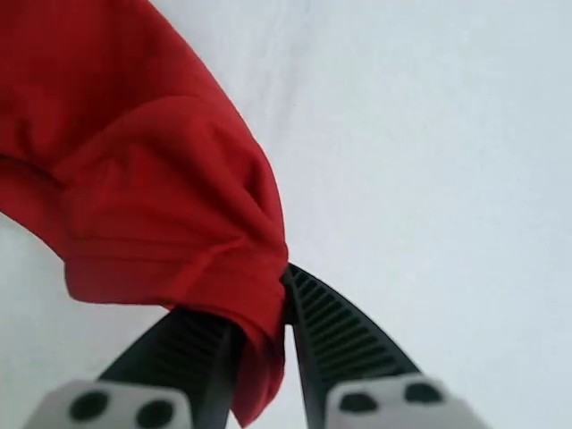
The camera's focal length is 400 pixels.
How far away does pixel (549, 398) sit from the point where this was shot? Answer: Close to 9.4 in.
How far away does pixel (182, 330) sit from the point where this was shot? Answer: Close to 3.9 in.
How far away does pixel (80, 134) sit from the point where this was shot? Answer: Close to 5.7 in.
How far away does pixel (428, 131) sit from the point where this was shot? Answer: Close to 7.2 in.
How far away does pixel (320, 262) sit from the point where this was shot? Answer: Close to 7.7 in.
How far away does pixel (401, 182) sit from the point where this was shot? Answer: Close to 7.4 in.
